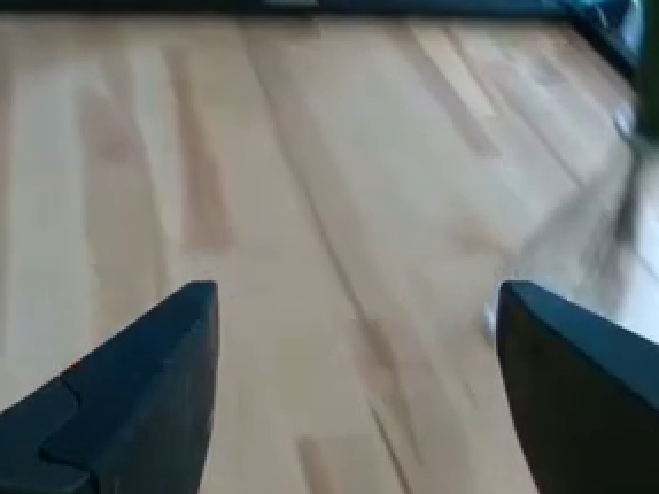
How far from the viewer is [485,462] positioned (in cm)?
37.1

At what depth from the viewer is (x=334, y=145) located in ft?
1.763

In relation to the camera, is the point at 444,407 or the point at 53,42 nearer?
the point at 444,407

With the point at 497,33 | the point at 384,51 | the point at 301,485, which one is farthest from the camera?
the point at 497,33

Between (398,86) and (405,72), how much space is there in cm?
2.6

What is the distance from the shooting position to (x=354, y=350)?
40.6 cm

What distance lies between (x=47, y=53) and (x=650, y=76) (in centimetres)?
43.5

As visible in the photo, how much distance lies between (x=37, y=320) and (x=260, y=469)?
13.9 cm

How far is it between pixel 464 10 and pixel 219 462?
1.741 ft

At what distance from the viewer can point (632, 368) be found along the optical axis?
0.258ft

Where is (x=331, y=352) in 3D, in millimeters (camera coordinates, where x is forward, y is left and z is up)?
(402, -1, -55)

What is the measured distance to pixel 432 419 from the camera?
15.12 inches

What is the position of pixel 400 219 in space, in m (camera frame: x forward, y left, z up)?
(0.493, -0.046, 0.019)

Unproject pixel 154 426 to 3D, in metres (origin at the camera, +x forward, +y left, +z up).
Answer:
(0.074, 0.017, -0.017)

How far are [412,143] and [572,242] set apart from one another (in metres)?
0.195

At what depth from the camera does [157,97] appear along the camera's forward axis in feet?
1.777

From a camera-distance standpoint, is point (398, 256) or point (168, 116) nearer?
point (398, 256)

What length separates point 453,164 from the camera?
547 millimetres

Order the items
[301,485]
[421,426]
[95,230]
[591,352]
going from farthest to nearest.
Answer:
[95,230], [421,426], [301,485], [591,352]

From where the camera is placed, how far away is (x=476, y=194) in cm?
52.6

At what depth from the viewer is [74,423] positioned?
2.58 inches

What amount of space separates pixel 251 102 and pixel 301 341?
228mm

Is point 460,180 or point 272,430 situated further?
point 460,180
